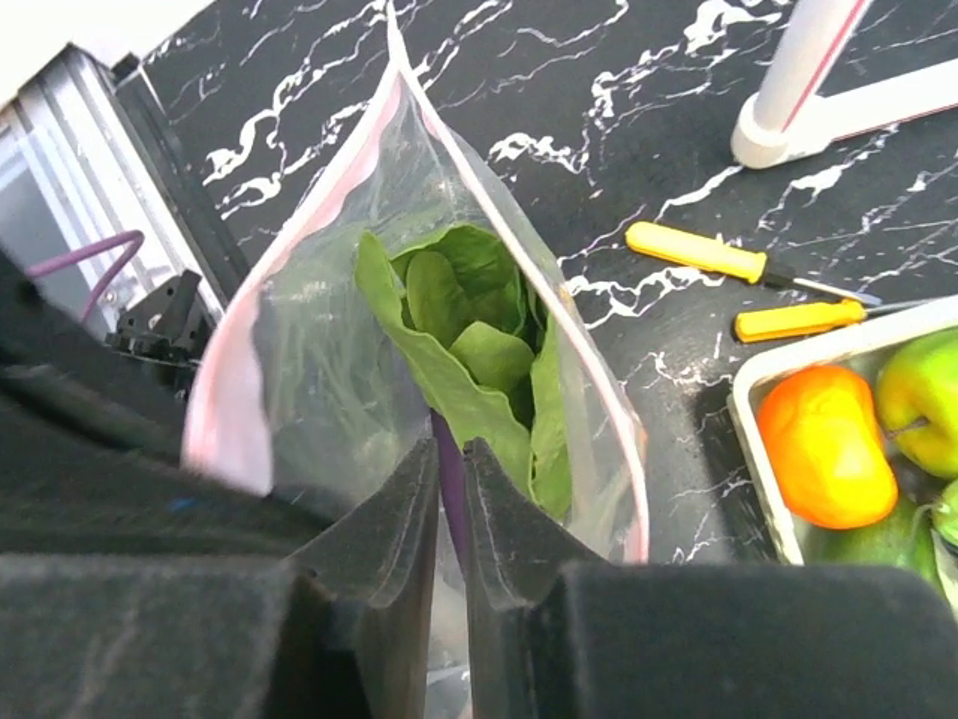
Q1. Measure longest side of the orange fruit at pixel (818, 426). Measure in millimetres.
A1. 79 millimetres

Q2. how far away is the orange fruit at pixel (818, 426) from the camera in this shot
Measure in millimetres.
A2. 313 millimetres

